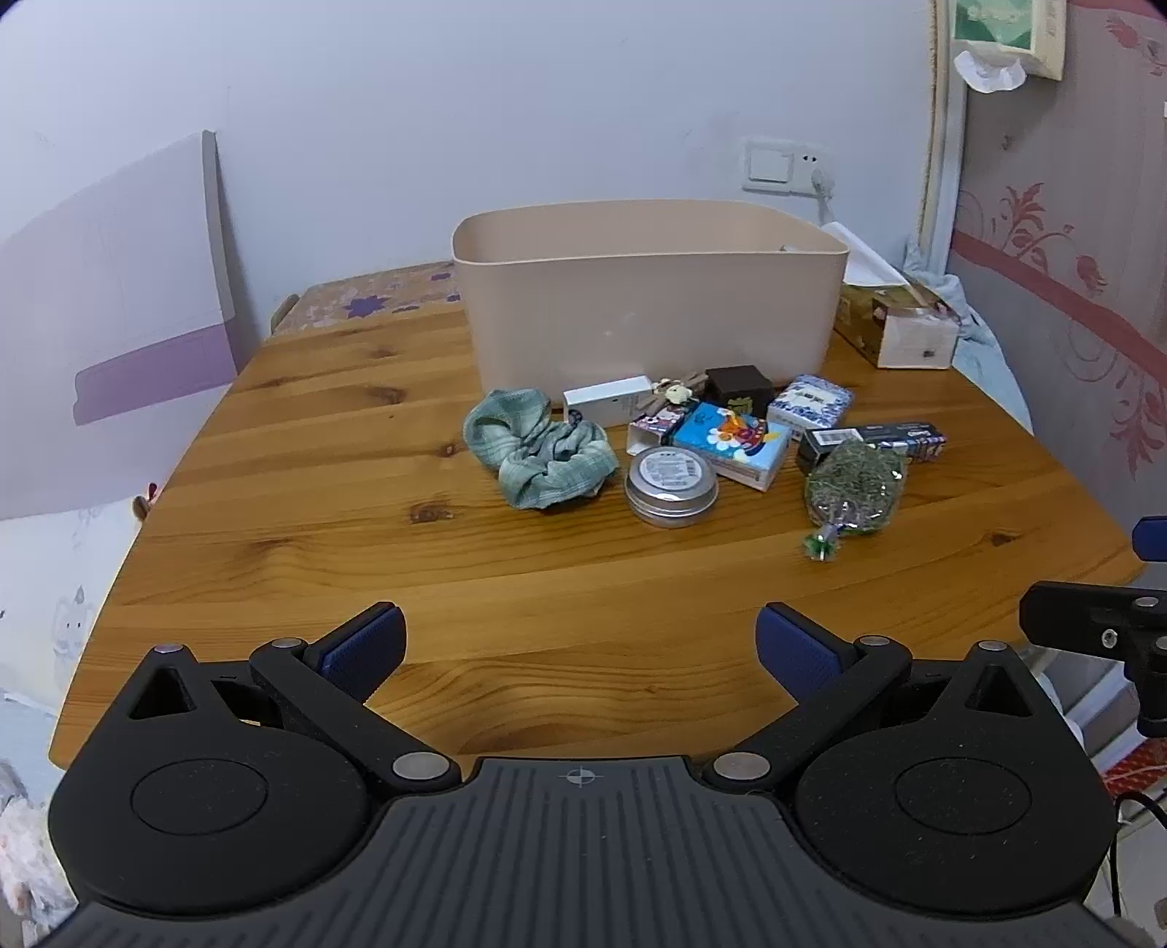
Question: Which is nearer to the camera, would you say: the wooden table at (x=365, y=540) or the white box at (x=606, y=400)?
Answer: That's the wooden table.

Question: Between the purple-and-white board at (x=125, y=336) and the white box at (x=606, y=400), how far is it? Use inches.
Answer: Best guess: 30.4 in.

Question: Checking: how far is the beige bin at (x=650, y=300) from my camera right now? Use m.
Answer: Looks like 0.334 m.

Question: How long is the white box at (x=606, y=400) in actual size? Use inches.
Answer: It measures roughly 2.0 in.

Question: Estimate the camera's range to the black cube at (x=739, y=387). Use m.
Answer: Approximately 0.357 m.

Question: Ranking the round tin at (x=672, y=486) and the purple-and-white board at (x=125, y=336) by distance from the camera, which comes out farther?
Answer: The purple-and-white board sits farther back.

